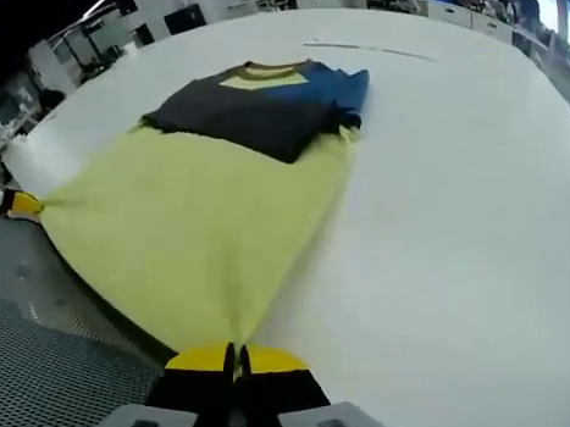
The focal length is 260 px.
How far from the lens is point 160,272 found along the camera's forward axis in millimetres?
170

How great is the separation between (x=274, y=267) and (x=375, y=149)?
0.158 metres

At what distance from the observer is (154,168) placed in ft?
0.873

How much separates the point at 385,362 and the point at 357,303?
0.044 meters

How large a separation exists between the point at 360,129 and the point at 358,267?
161 mm

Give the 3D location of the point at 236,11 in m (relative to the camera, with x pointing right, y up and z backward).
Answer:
(-0.422, 2.344, -2.274)

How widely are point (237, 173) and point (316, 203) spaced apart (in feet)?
0.260

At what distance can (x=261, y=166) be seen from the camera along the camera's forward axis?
236 mm

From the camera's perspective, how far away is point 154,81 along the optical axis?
0.564m

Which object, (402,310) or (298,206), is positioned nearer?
(402,310)

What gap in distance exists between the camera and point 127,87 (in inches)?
24.38

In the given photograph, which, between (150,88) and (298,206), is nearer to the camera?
(298,206)

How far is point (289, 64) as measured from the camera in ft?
1.358

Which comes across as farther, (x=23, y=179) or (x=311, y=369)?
(x=23, y=179)

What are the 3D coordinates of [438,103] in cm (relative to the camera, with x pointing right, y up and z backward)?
(21.4, 14.9, -28.2)

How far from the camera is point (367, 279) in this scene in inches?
6.52

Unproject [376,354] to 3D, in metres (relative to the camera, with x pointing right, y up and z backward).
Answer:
(0.059, -0.083, -0.134)

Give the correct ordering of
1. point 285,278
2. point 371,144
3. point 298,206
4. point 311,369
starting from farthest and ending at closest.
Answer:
point 371,144, point 298,206, point 285,278, point 311,369

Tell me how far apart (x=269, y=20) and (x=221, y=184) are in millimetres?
917

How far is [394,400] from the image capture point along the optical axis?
0.113m

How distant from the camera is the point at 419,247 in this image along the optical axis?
0.565ft

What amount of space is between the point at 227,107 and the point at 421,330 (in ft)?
1.055

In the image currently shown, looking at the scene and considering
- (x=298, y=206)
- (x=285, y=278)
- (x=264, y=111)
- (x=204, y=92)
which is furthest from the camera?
(x=204, y=92)
